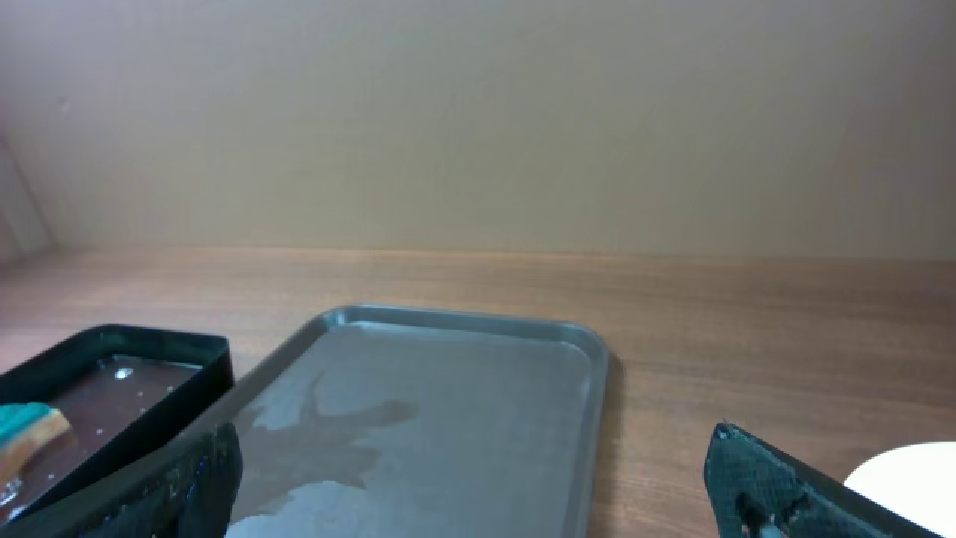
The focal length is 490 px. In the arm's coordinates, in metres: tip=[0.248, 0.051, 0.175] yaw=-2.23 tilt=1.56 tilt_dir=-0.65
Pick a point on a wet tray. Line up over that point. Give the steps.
Wet tray: pixel (447, 404)
Where the gripper would land: below the picture
Offset right in the picture ≈ -0.041 m
Offset up in the picture ≈ 0.230 m
Picture right, in the arm's axes = (cos(yaw), sin(yaw)) = (cos(-2.23), sin(-2.23)) = (-0.612, -0.790)
Picture up, in the arm's axes = (-sin(yaw), cos(yaw)) = (0.790, -0.612)
Move = offset right × picture right + offset up × picture up = -0.041 × (-0.612, -0.790) + 0.230 × (0.790, -0.612) = (0.207, -0.108) m
Target = tip + move = (0.248, 0.051) + (0.207, -0.108) = (0.455, -0.057) m
Distance to move = √(0.207² + (-0.108)²) = 0.233 m
Lined up already (within 0.02 m)? 0.233 ≥ 0.02, so no
